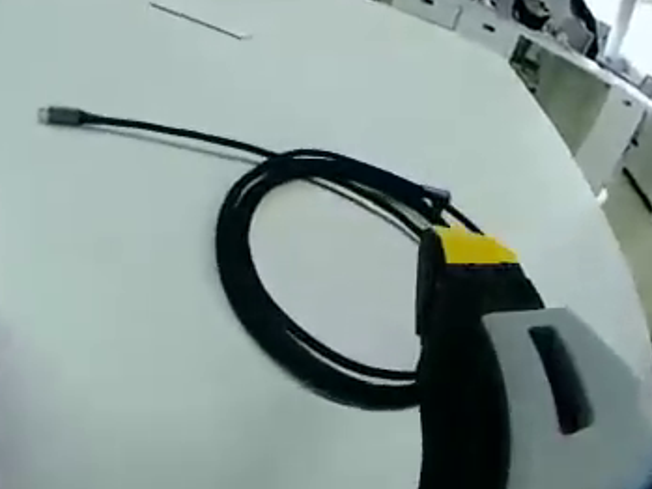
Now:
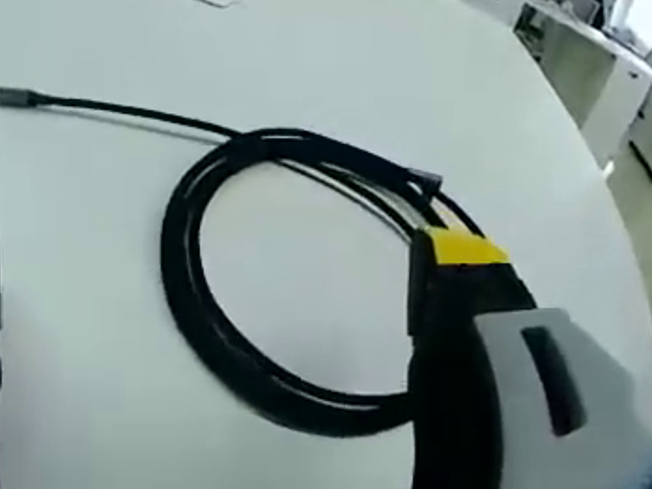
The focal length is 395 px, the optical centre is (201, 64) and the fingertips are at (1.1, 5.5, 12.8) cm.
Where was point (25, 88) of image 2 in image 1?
[74, 108]
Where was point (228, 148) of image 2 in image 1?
[266, 166]
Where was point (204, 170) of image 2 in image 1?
[247, 185]
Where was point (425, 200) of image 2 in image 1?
[436, 212]
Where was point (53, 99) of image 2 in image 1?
[100, 119]
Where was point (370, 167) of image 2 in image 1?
[391, 185]
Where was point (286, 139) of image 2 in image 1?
[316, 159]
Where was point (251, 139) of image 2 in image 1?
[285, 158]
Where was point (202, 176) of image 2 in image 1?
[247, 190]
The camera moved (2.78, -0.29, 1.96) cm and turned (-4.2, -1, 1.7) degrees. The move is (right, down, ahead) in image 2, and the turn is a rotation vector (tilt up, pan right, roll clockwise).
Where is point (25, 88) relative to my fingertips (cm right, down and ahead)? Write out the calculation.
Same point in image 1: (74, 108)
Lens distortion: too large to triangulate
Depth by eye ≈ 22.5 cm
Right of the camera ≈ -10.8 cm
Down from the camera ≈ 1.5 cm
From the fingertips = (right, down, depth) − fingertips = (-10.8, 1.5, 22.5) − (1.1, 5.5, 12.8) = (-11.9, -4.0, 9.7) cm
Between the fingers? no
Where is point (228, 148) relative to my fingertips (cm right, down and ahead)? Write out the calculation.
Same point in image 1: (266, 166)
Lens distortion: small
Without the rotation = (266, 166) rotated by (4.2, 1, -1.7) degrees = (275, 134)
Parallax in x = 275 − 228 = 47 px
Pixels from centre = 275 − 201 = 74 px
Depth = (focal length × move right − pixels from centre × move ahead) ÷ parallax = (395 × 2.78 − 74 × 1.96) ÷ 47 = (1098.1 − 145.04) ÷ 47 = 953.06 ÷ 47 = 20.3 cm
Right of the camera = (x − centre x) × depth ÷ focal length = (228 − 201) × 20.3 ÷ 395 = 1.4 cm
Down from the camera = (y − centre y) × depth ÷ focal length = (148 − 64) × 20.3 ÷ 395 = 4.3 cm
From the fingertips = (right, down, depth) − fingertips = (1.4, 4.3, 20.3) − (1.1, 5.5, 12.8) = (0.3, -1.2, 7.5) cm
Between the fingers? no
